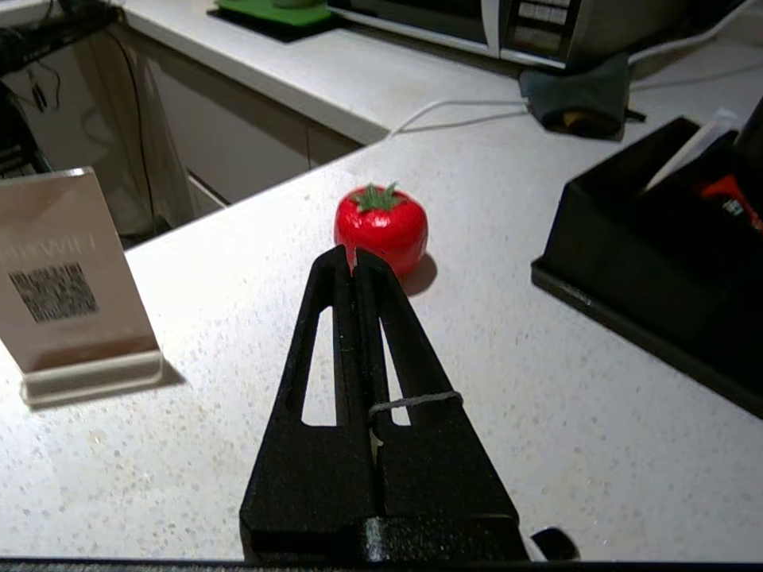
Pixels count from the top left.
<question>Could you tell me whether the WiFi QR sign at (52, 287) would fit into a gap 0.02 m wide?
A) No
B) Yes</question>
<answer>A)</answer>
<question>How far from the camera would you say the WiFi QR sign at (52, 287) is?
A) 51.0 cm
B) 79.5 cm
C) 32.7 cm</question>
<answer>C)</answer>
